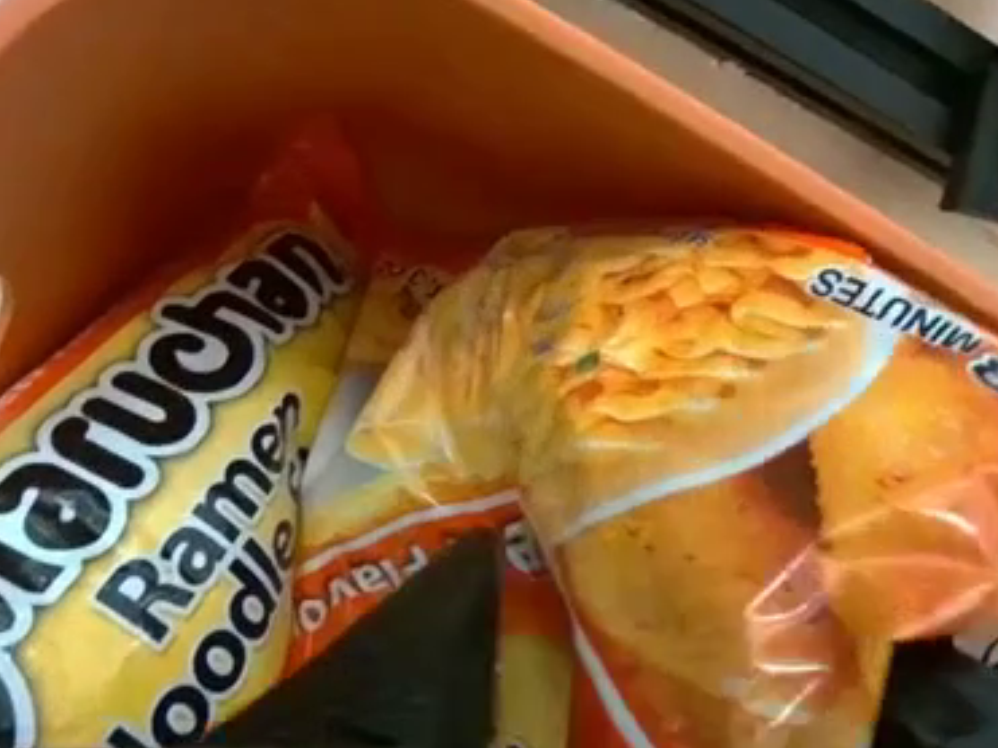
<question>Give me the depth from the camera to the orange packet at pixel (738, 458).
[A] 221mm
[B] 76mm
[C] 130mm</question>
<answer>B</answer>
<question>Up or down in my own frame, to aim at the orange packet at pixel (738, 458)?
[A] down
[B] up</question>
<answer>B</answer>
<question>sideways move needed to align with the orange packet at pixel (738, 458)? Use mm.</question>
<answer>right by 7mm</answer>
